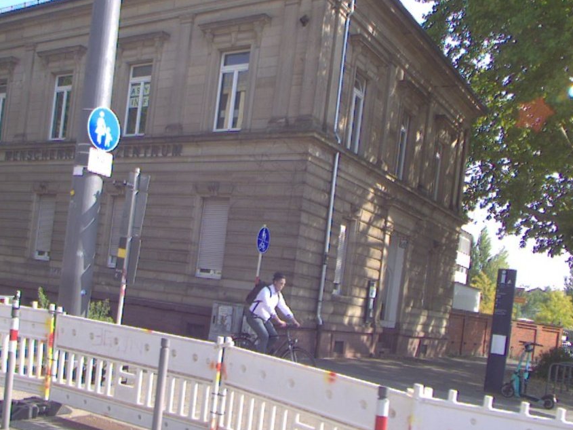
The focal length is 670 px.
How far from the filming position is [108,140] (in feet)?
31.5

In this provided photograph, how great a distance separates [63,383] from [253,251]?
10.5m

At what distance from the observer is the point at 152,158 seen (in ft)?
63.5

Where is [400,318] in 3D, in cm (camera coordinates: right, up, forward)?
(377, -335, 2258)

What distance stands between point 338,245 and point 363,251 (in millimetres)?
1594

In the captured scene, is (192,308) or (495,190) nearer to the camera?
(192,308)

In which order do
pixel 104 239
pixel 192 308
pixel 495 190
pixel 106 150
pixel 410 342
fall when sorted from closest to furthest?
pixel 106 150, pixel 192 308, pixel 104 239, pixel 410 342, pixel 495 190

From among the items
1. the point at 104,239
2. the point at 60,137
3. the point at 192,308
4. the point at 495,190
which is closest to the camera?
the point at 192,308

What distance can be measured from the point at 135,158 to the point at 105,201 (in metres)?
1.62

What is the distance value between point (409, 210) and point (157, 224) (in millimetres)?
8107

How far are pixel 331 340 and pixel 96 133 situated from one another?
10555 mm

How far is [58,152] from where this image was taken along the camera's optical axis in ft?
70.2

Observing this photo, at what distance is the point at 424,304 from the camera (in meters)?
25.6

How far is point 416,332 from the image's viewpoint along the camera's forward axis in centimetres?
2391

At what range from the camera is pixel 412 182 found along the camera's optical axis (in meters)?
23.3

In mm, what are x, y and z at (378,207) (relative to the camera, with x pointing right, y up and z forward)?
(2725, 197, 20688)

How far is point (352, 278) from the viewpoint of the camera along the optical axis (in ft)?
63.7

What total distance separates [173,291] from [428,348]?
11.2 m

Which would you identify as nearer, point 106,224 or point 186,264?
point 186,264

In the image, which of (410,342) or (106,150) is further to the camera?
(410,342)

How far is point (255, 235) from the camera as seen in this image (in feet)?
56.6

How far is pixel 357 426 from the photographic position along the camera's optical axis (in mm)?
4838

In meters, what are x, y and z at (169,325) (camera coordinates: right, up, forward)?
(-3.21, -2.91, 18.09)
